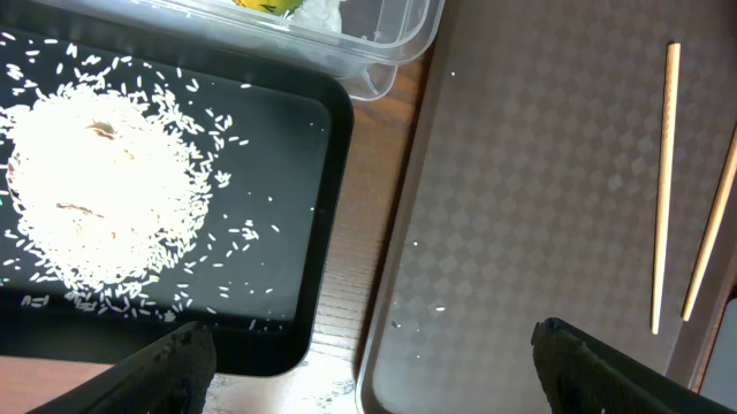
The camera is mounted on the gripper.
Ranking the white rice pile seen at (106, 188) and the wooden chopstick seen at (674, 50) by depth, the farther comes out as the wooden chopstick.
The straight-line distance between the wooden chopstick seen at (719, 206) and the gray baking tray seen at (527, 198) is 179mm.
